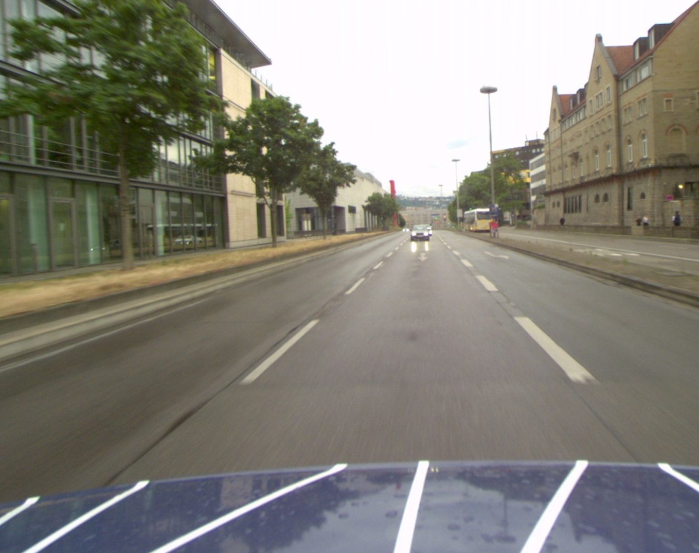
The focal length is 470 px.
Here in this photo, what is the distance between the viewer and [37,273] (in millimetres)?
20062

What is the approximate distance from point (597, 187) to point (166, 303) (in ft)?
173

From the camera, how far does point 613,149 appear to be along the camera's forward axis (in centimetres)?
4494

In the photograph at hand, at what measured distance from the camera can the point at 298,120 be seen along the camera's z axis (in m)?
29.0

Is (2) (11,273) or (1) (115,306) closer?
(1) (115,306)

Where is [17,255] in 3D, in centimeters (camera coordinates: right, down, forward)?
(-1197, -93, 1963)

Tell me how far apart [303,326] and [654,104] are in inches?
1699

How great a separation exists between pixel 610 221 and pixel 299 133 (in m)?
35.6

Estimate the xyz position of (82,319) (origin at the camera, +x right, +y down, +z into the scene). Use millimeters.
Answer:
(-4223, 634, 8586)

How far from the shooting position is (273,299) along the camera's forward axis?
11.3 m

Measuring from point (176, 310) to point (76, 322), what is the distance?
7.02 ft

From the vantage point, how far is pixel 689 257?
1721cm

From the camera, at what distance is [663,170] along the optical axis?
121 ft

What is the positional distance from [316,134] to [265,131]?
3.09 meters

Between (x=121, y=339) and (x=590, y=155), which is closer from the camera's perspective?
(x=121, y=339)

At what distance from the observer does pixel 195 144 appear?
32009 mm

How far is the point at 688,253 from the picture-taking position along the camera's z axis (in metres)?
19.4

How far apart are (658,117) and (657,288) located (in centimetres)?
3752

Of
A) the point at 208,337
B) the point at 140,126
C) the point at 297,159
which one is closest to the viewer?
the point at 208,337

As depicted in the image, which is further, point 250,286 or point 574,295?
point 250,286

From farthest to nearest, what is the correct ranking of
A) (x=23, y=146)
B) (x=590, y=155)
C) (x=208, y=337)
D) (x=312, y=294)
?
(x=590, y=155), (x=23, y=146), (x=312, y=294), (x=208, y=337)

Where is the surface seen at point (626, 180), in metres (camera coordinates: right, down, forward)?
(28.54, -9.68, 43.26)

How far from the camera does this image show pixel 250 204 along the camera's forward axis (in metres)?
40.6
